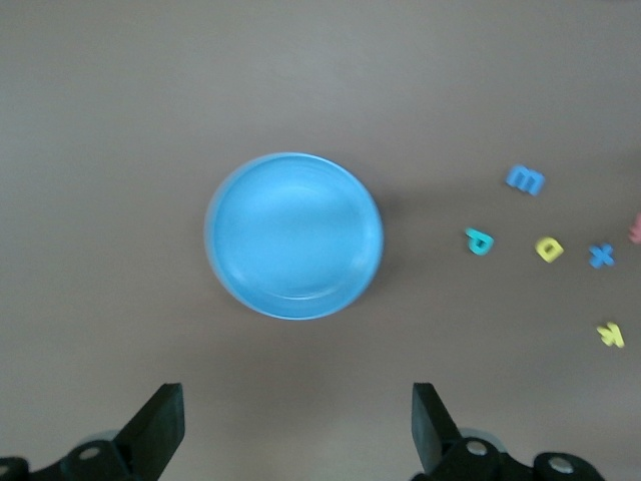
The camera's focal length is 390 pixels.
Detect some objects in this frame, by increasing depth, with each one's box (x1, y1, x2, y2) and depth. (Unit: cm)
blue letter: [506, 165, 545, 196]; 44.5 cm
blue plate: [204, 153, 384, 320]; 46.1 cm
blue letter: [589, 244, 615, 269]; 46.8 cm
blue letter: [466, 227, 494, 256]; 46.9 cm
yellow letter: [535, 237, 564, 263]; 46.9 cm
yellow letter: [597, 322, 625, 348]; 49.8 cm

